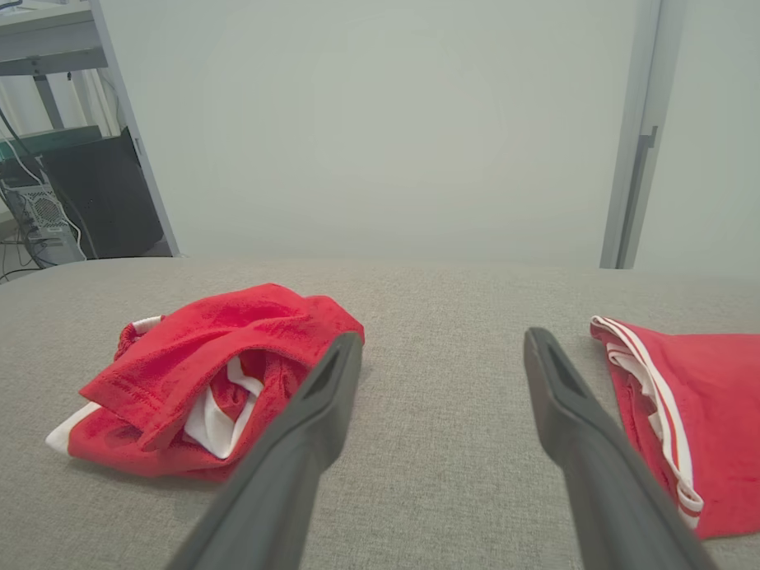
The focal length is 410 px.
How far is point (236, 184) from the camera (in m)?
0.867
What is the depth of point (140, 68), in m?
0.781
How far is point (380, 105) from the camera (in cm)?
74.2
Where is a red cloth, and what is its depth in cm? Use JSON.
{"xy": [208, 371], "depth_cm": 20.8}
